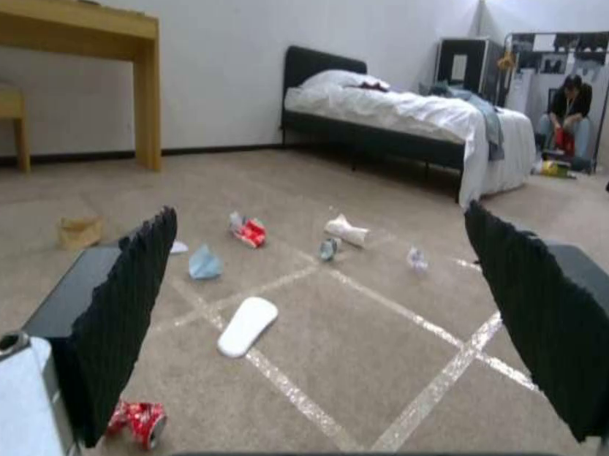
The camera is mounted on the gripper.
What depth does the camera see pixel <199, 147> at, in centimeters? 322.4
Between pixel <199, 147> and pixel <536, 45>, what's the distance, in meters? 5.019
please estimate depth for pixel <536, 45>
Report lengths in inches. 206.2
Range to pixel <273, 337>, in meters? 1.040
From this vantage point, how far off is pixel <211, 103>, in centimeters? 324.1
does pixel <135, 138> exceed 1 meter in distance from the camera yes
